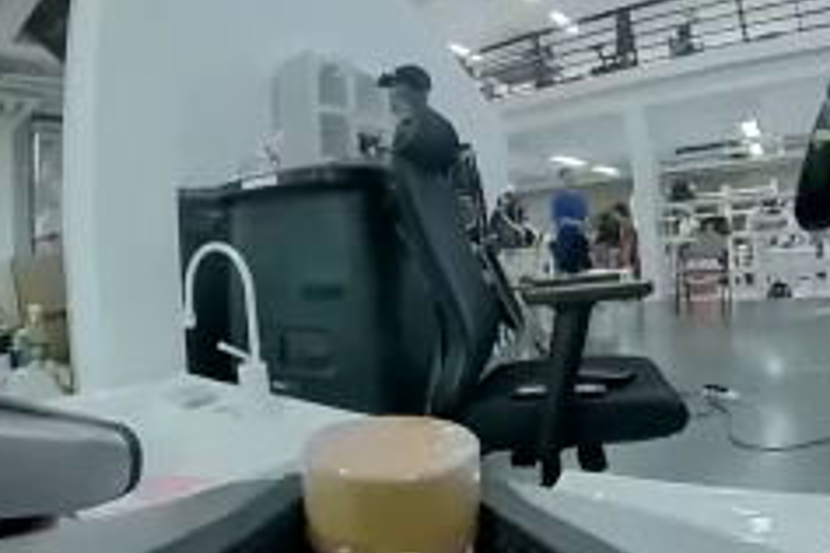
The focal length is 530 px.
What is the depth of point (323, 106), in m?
2.61
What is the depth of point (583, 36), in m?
5.66
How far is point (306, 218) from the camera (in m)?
1.35
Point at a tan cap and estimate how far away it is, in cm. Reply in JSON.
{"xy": [386, 491], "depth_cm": 8.4}
